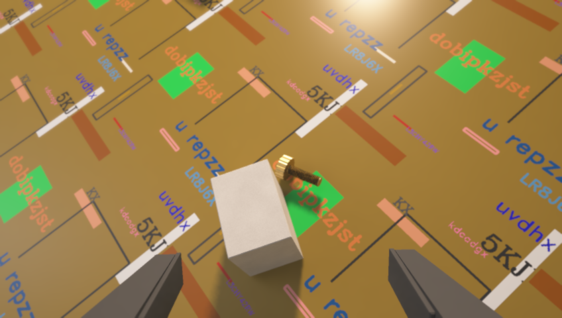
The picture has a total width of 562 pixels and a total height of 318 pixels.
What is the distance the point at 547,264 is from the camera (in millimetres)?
259

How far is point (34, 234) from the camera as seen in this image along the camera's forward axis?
0.34 meters

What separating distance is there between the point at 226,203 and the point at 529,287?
7.95 inches

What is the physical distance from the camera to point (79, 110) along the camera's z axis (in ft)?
1.30

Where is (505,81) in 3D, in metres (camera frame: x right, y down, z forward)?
(0.184, -0.064, 0.326)

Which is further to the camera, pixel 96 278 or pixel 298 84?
pixel 298 84

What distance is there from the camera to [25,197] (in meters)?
0.36

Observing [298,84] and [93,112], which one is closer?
[298,84]

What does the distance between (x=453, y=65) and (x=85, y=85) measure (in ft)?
1.17

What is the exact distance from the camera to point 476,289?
260 mm

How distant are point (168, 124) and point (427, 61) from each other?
0.785 feet

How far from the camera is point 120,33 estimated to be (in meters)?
0.44

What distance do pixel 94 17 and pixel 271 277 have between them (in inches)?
14.45

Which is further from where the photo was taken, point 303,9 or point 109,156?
point 303,9

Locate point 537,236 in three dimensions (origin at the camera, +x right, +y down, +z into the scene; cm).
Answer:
(17.2, 5.2, 26.8)

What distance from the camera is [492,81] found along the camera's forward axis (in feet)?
1.08

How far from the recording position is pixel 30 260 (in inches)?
12.99
